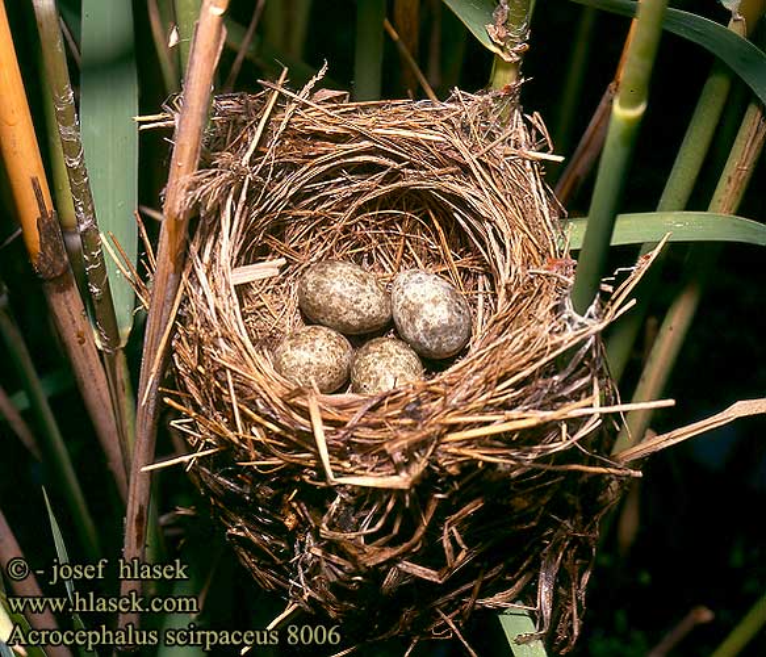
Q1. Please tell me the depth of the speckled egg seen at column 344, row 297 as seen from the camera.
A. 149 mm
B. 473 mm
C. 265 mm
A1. C

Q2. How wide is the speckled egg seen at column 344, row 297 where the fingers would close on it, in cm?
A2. 1.2 cm.

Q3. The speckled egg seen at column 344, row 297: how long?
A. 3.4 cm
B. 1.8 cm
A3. B

